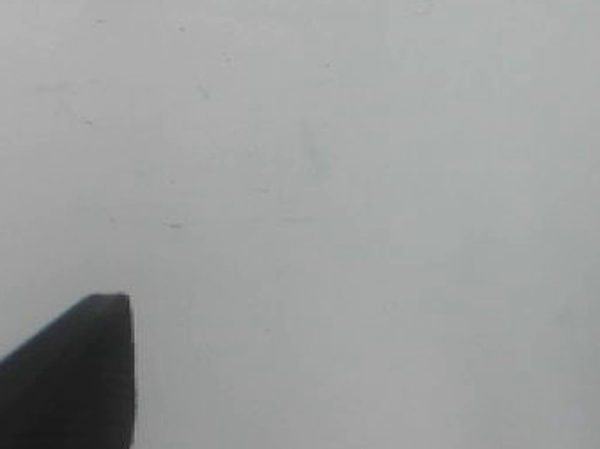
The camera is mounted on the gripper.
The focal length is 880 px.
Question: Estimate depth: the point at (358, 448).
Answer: About 363 millimeters

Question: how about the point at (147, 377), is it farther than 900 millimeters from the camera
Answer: Nope

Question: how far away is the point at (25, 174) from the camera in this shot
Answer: About 453 millimeters

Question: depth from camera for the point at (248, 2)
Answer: About 510 millimeters

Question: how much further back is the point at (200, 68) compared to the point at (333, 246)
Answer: About 70 millimeters

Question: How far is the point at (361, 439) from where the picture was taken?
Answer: About 364 millimeters

